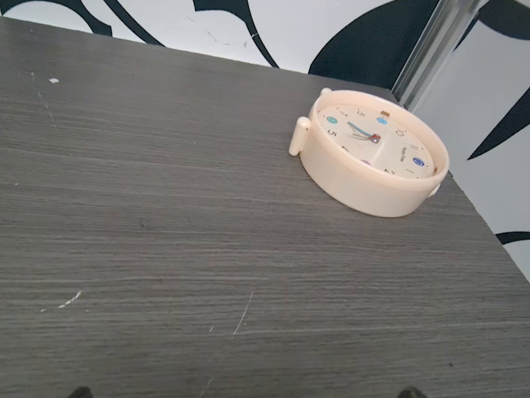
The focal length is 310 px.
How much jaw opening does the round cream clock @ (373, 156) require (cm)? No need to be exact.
approx. 11 cm

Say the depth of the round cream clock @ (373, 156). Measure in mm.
approx. 242 mm

